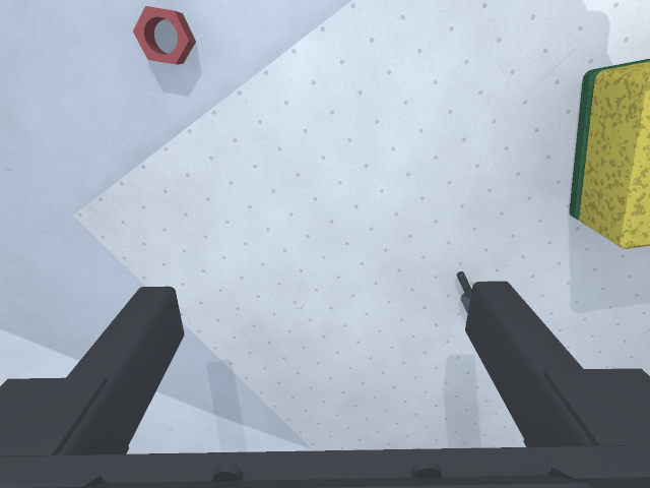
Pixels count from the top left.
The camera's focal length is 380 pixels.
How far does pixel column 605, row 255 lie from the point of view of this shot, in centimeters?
17.2cm.
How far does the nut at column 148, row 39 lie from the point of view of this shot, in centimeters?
13.1cm.
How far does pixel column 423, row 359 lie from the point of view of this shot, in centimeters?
19.8cm.
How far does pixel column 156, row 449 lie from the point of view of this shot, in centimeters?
23.0cm.
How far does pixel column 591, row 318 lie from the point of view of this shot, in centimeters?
18.7cm.
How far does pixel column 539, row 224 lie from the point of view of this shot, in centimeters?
16.5cm.
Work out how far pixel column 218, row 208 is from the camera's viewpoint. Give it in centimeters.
16.2cm.
